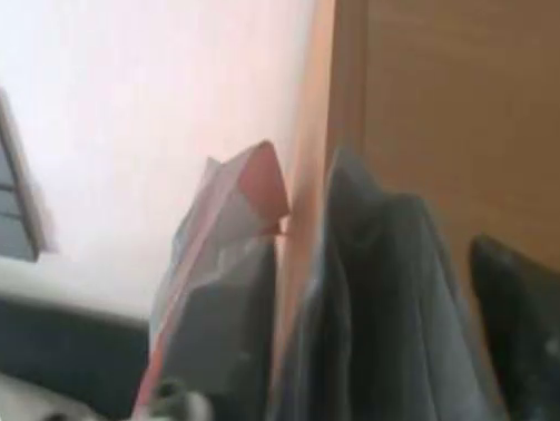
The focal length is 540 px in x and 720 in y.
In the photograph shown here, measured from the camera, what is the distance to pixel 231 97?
1.383ft

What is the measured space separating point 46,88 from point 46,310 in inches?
10.74

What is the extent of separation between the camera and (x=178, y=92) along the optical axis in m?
0.43

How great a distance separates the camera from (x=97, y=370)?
649 mm

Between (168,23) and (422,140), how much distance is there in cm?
25.1

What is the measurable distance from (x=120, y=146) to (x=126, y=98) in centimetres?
4.3

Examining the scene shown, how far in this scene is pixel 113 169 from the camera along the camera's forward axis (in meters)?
0.49

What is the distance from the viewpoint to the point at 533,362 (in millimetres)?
100

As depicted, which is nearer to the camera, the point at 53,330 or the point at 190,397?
the point at 190,397

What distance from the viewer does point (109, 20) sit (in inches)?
15.54

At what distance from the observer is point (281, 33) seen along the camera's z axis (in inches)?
14.99

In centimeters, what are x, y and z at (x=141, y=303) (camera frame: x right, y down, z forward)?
(-15.4, 8.0, 62.1)

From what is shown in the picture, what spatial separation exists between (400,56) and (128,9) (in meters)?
0.24

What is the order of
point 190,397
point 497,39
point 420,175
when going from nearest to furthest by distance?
point 190,397, point 420,175, point 497,39

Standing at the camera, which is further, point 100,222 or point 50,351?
point 50,351

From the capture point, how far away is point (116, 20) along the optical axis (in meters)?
0.39

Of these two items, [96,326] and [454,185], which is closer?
[454,185]

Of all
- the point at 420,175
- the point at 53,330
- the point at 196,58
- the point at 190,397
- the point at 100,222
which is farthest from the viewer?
the point at 53,330

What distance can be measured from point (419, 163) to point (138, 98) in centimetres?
30.3

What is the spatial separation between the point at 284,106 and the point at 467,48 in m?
0.22

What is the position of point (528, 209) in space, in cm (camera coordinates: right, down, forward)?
(8.5, 0.0, 17.9)

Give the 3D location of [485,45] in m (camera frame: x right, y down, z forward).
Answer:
(0.083, -0.050, 0.215)

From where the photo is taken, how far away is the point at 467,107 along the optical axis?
0.20 metres
